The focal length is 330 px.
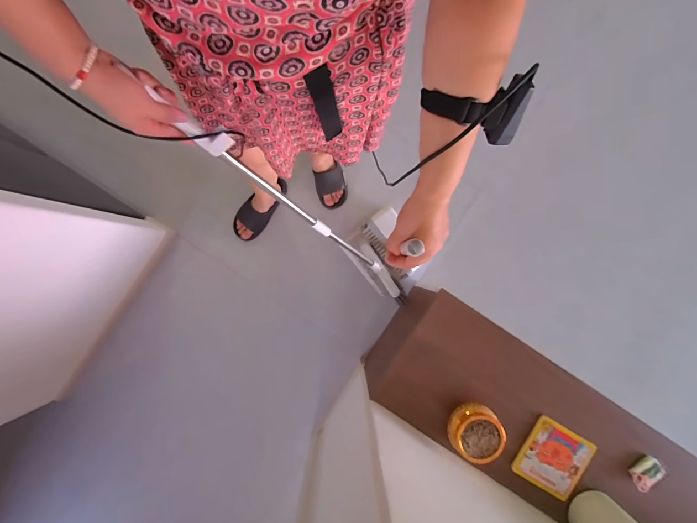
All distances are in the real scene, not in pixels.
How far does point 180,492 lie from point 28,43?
6.143ft

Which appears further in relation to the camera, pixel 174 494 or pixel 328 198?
pixel 174 494

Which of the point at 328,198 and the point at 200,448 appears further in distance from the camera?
the point at 200,448

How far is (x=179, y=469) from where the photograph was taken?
1.611 m

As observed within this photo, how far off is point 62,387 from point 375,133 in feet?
5.109

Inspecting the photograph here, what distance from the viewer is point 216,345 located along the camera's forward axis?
181.3 centimetres

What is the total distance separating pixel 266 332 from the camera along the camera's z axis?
1934 mm

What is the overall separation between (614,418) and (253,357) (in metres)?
1.632

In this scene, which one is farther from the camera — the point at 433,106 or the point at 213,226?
the point at 213,226

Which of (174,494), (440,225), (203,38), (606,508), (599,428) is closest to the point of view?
(203,38)

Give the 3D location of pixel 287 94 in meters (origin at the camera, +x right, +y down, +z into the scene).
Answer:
(-0.077, -0.212, 0.421)

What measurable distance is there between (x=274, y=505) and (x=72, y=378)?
1.175 meters

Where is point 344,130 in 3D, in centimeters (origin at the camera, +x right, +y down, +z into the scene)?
(-0.7, -22.5, 57.0)

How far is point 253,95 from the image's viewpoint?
420mm

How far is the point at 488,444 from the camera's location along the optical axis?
2.895ft

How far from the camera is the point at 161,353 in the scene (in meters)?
1.636

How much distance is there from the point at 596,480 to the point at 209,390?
168.0 centimetres

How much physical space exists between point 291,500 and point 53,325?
56.27 inches

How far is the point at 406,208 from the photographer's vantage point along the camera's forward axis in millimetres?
443

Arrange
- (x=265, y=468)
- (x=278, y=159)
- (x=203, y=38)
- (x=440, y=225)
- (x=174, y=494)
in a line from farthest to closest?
(x=265, y=468)
(x=174, y=494)
(x=278, y=159)
(x=440, y=225)
(x=203, y=38)

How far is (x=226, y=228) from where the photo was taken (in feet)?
5.522

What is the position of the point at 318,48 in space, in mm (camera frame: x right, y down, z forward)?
(-30, -212, 331)

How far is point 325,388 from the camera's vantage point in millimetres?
1388
